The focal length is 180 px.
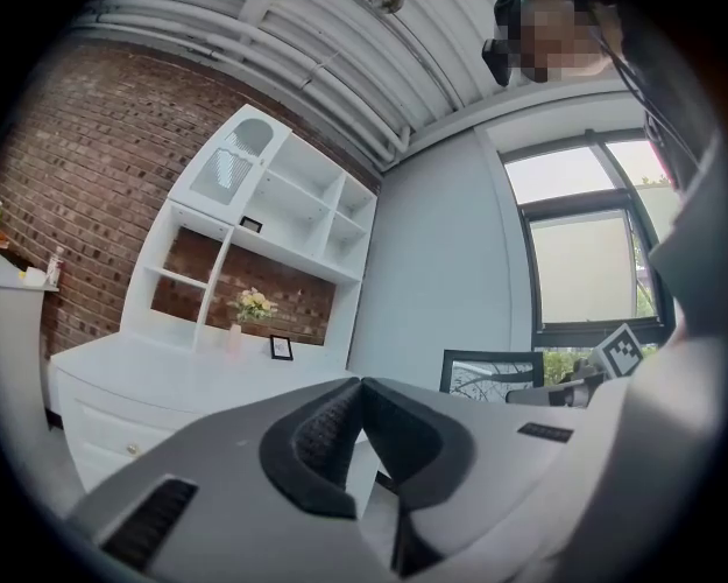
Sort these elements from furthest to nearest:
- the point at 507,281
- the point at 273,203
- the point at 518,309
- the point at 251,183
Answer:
the point at 273,203 → the point at 507,281 → the point at 518,309 → the point at 251,183

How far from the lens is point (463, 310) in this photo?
85.5cm

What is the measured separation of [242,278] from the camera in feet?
2.724

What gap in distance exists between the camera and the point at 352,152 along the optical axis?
1.412 m

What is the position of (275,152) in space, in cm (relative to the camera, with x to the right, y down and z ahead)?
(-41.6, -66.0, 64.2)

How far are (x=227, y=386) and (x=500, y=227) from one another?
4.397ft

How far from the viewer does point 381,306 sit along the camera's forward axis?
1.262m

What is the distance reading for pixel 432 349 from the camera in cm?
90.9

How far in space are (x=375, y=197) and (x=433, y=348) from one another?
41.22 inches

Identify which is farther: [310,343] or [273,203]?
[310,343]

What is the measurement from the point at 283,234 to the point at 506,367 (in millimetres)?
1077

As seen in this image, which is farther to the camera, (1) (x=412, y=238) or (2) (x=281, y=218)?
(1) (x=412, y=238)

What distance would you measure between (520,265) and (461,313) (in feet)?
1.245

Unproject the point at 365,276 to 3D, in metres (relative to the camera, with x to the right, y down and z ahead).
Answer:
(0.010, -0.124, 1.481)

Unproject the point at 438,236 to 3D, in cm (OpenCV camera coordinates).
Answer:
(49.4, -36.5, 108.2)

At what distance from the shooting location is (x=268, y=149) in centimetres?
61.8

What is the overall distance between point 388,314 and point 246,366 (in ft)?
2.942

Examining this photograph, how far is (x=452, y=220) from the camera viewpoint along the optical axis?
3.393 feet

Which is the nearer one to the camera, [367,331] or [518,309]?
[518,309]

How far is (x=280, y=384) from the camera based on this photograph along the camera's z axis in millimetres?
493

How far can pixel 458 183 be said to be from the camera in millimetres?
1063

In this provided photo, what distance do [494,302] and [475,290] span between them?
11.4cm

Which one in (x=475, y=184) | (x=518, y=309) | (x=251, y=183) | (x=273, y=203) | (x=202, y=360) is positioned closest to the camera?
(x=202, y=360)
